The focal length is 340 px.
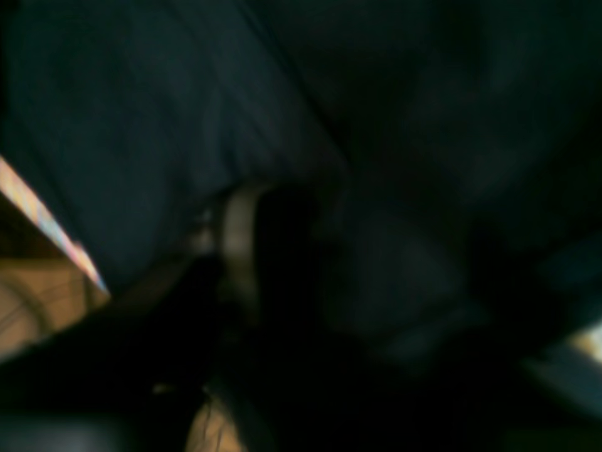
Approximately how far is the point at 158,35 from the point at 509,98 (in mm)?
130

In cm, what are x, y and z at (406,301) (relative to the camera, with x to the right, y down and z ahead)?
(3.1, 2.2, 10.0)

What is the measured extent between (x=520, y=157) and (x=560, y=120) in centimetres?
1.1

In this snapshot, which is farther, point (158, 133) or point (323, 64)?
point (158, 133)

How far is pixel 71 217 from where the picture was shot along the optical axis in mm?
191

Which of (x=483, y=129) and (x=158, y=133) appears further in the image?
(x=158, y=133)

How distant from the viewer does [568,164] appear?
79 millimetres

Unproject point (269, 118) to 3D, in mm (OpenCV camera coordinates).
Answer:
(-11, -37, 118)

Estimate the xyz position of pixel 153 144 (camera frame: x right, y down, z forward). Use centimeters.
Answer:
(-6.4, -3.5, 15.1)

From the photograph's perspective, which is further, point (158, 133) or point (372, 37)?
point (158, 133)

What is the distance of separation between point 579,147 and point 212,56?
4.60 inches

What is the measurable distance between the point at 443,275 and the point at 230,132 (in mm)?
88

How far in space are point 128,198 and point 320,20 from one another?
0.388 ft

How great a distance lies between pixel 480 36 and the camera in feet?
0.27

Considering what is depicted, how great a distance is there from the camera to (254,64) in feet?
0.39

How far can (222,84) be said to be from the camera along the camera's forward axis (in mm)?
126

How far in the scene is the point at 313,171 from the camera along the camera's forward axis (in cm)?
11.3

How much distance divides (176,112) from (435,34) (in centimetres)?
10.0

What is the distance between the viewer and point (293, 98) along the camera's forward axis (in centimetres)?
11.2

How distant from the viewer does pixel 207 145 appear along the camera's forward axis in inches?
5.33

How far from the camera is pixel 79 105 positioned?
0.559ft
